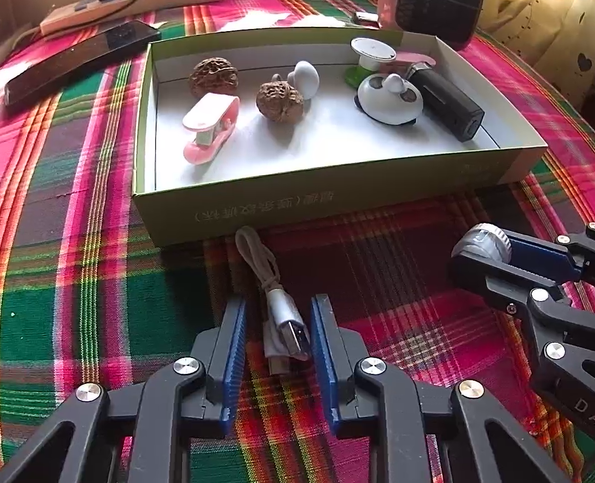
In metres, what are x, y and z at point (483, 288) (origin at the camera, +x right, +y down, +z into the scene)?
(0.079, 0.021, 0.121)

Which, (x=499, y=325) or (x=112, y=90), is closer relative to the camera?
(x=499, y=325)

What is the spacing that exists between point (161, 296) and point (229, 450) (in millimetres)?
69

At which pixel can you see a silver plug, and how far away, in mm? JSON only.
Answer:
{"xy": [277, 316], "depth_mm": 115}

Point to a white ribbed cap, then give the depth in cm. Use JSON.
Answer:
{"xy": [482, 243], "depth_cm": 13.0}

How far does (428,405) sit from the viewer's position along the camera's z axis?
7.1 centimetres

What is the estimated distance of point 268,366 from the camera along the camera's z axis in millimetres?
119

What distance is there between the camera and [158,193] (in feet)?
0.353

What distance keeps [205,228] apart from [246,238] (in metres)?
0.018

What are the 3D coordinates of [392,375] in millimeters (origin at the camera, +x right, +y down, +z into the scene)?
(25, 35, 78)

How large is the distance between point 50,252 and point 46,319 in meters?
0.036

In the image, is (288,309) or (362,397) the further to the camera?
(288,309)

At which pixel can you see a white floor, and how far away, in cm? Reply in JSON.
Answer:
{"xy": [348, 142], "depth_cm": 18.5}

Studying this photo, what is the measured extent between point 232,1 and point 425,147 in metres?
0.318

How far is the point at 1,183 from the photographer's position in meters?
0.146

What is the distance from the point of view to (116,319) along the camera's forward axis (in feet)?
0.392

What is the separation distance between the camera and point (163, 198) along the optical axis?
0.361 feet

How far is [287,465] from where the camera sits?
99 mm

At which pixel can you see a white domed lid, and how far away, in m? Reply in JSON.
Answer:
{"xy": [389, 100], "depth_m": 0.191}

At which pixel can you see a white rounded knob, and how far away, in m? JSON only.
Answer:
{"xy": [306, 77], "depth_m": 0.185}

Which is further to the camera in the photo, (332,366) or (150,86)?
(150,86)

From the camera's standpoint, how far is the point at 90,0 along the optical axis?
0.278 m
